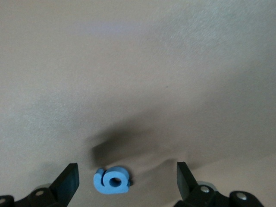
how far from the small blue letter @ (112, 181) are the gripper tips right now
0.022 meters
